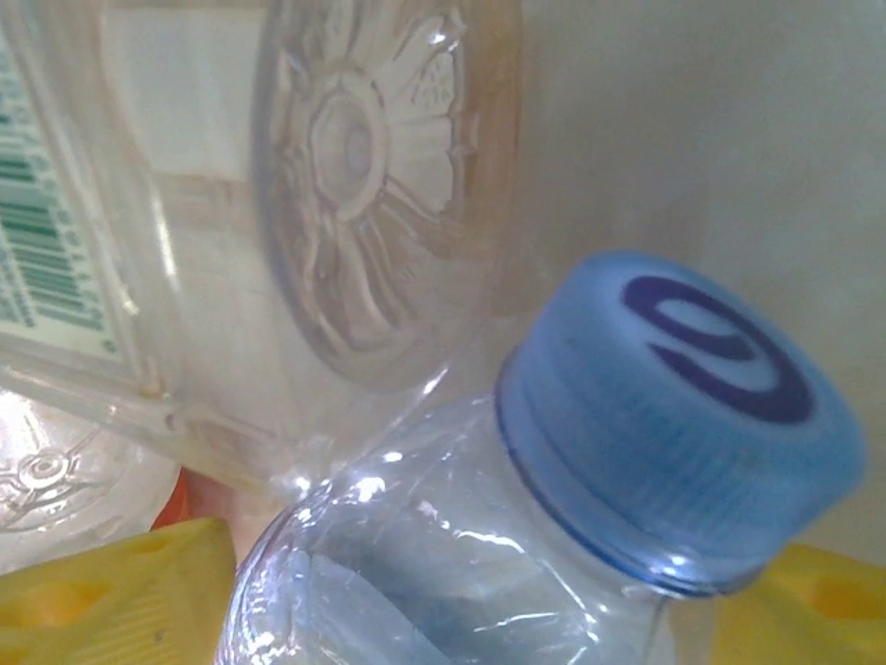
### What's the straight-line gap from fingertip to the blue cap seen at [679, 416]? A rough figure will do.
around 5 cm

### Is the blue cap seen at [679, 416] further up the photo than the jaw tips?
yes

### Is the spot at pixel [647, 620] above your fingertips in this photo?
no

